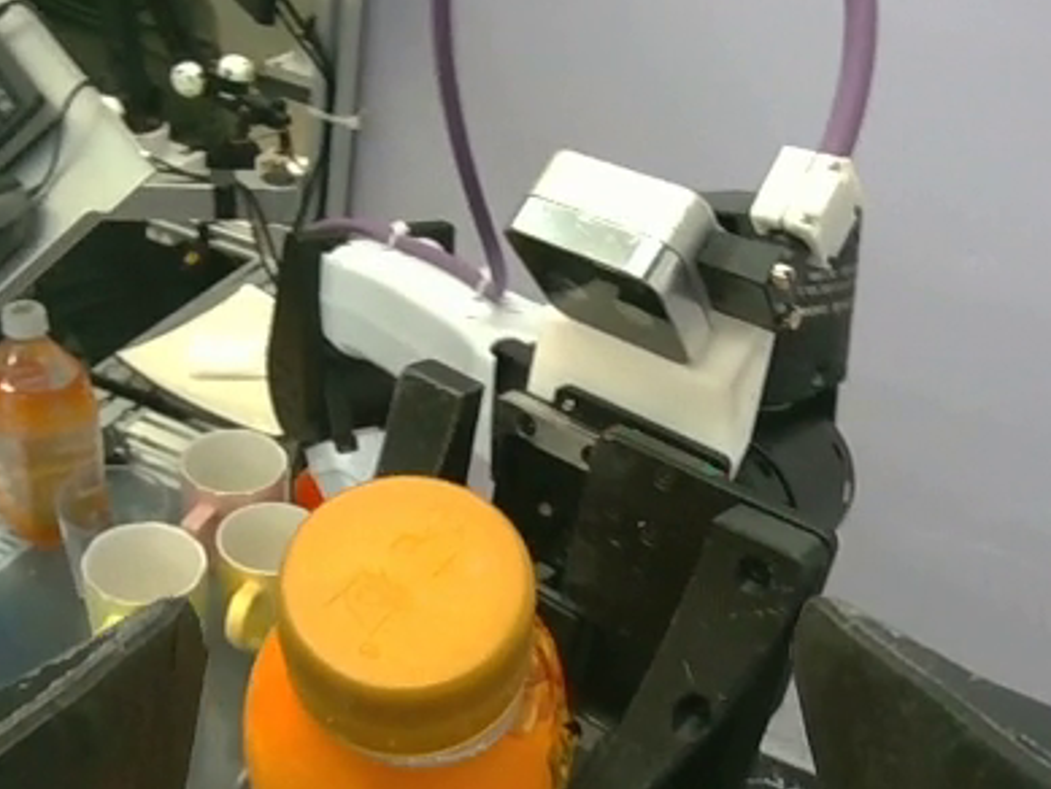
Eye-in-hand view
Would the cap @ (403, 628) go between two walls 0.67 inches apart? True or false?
false

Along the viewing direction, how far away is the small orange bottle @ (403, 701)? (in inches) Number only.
6.0

